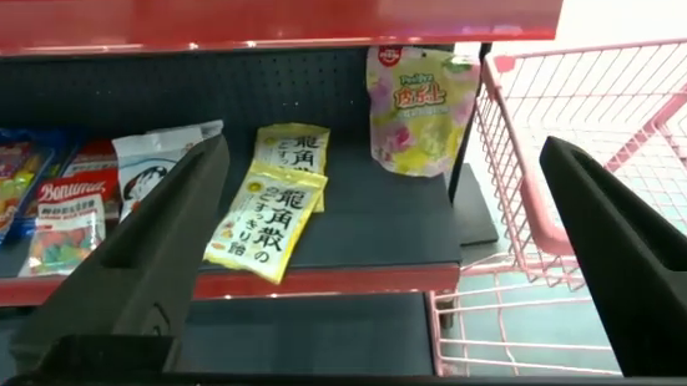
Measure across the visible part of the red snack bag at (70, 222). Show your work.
Physical size ≈ 15.6 cm
Endpoints: (59, 275), (81, 174)
Size in pixels = sqrt((81 - 59)^2 + (275 - 174)^2) = 103 px
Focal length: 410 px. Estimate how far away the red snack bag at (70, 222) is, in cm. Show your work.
Distance = focal length * physical size / size in pixels = 410 * 15.6 / 103 = 62.1 cm
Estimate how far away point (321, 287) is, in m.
0.591
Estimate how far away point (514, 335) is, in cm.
97.0
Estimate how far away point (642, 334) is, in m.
0.080
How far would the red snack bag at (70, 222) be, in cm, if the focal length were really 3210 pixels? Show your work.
Distance = focal length * physical size / size in pixels = 3210 * 15.6 / 103 = 486.2 cm
